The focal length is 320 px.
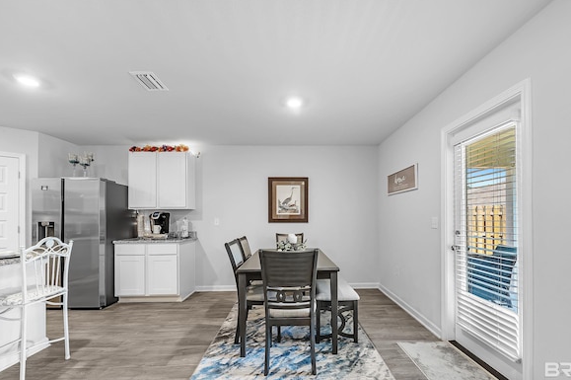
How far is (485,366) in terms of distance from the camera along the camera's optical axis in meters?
2.45

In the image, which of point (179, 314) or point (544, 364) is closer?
point (544, 364)

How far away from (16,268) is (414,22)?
12.3 ft

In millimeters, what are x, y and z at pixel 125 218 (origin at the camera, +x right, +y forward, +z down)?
(-2451, 4990, 443)

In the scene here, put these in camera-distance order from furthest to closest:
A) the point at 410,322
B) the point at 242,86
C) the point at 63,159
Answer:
the point at 63,159
the point at 410,322
the point at 242,86

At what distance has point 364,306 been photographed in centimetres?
420

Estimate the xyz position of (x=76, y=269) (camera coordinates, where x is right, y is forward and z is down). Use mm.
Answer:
(-2814, 4384, 1080)

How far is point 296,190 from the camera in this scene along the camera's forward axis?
211 inches

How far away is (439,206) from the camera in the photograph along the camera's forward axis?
123 inches

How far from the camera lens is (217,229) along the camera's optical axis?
5.36 metres

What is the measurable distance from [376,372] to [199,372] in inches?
54.2

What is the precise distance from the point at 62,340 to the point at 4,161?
8.93ft

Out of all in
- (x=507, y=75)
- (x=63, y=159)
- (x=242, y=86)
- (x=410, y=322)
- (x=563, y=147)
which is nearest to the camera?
(x=563, y=147)

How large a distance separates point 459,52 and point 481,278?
177 cm

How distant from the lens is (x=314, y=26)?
1981 mm

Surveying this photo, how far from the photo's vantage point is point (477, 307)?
256cm

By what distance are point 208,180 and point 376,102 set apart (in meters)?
3.14

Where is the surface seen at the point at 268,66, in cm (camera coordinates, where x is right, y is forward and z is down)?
(-13, 253, -96)

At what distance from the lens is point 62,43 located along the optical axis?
2218mm

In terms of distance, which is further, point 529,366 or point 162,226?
point 162,226

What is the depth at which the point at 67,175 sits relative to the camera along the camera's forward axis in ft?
17.3

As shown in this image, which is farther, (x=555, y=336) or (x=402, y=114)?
(x=402, y=114)

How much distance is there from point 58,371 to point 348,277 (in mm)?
3965
